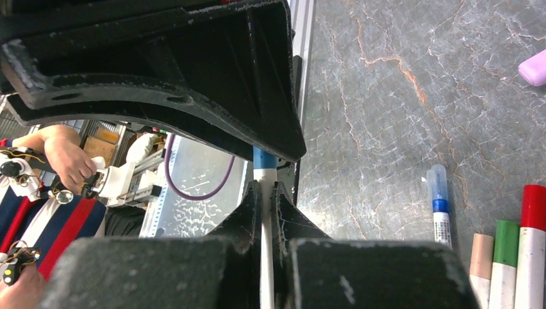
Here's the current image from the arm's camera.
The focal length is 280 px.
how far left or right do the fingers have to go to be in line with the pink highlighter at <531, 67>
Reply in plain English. I need to move sideways to line up with the pink highlighter at <531, 67>, and the move is 19.7 centimetres to the right.
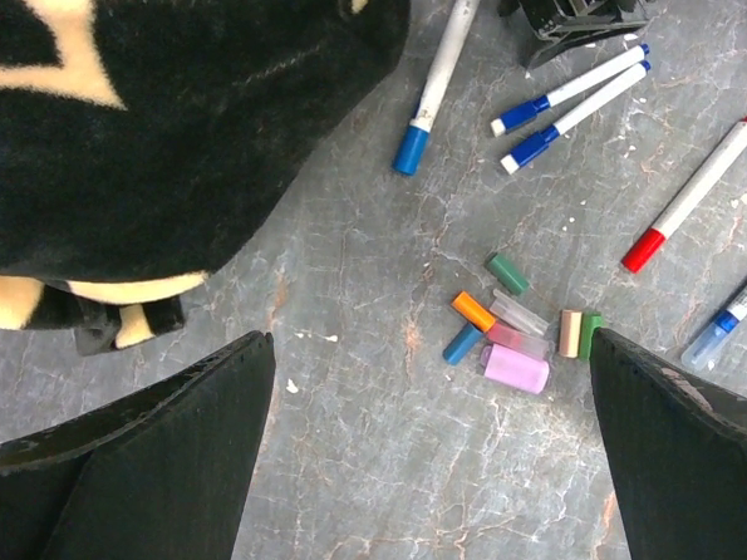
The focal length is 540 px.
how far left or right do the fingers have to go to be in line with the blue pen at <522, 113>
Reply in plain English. I need to move sideways to line up with the blue pen at <522, 113>, and the move is 6.0 centimetres to the right.
